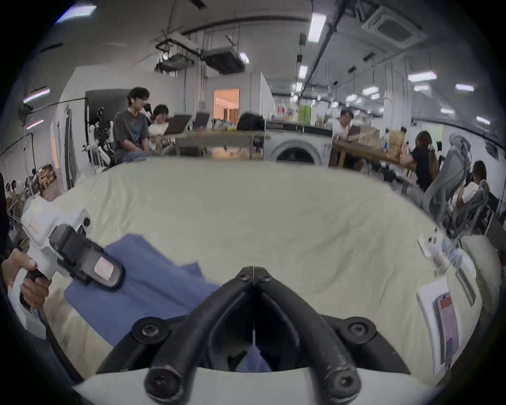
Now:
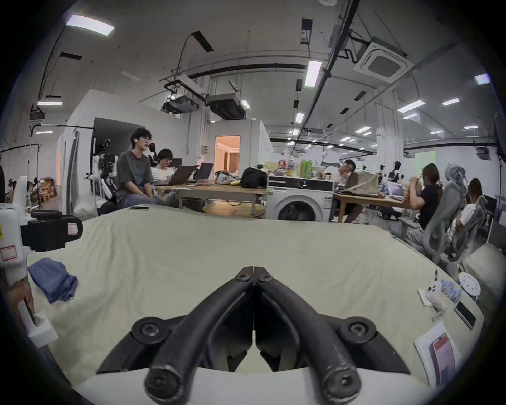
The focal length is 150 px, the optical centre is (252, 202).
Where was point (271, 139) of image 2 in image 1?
[273, 93]
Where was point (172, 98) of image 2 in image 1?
[165, 58]
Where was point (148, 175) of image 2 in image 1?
[145, 131]
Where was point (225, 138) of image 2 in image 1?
[224, 92]
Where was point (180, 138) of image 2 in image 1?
[176, 95]
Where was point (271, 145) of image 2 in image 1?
[273, 98]
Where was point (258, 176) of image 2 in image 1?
[256, 121]
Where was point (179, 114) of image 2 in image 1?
[174, 72]
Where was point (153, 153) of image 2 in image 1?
[149, 114]
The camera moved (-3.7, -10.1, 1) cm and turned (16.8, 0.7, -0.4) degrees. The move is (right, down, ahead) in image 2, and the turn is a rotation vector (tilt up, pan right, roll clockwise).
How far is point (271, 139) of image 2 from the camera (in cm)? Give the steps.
Match in image 1: (273, 93)
Lens distortion: too large to triangulate
Depth by eye ≈ 803.4 cm
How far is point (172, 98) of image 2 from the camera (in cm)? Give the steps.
Match in image 1: (165, 58)
Lens distortion: too large to triangulate
Depth by eye ≈ 411.8 cm
